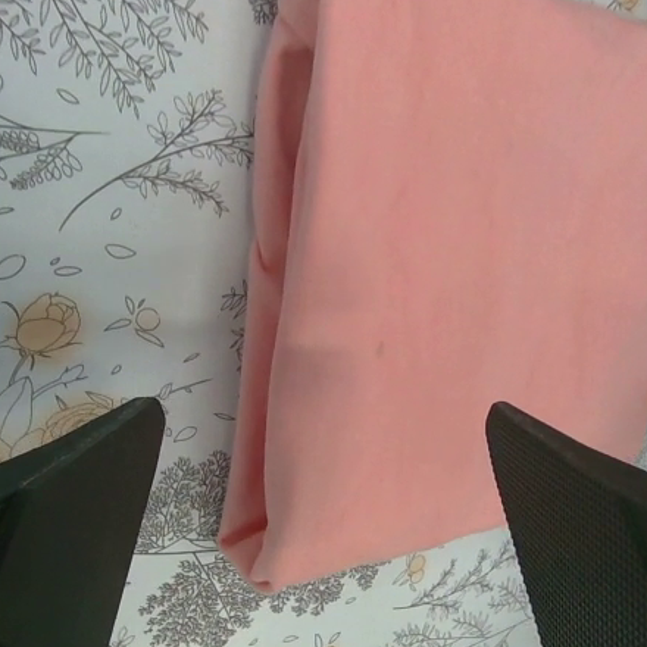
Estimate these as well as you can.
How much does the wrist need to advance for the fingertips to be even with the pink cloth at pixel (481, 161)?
0.100 m
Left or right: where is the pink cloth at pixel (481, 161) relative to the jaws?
right
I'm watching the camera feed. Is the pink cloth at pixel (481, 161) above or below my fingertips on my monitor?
above
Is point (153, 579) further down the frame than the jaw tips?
yes
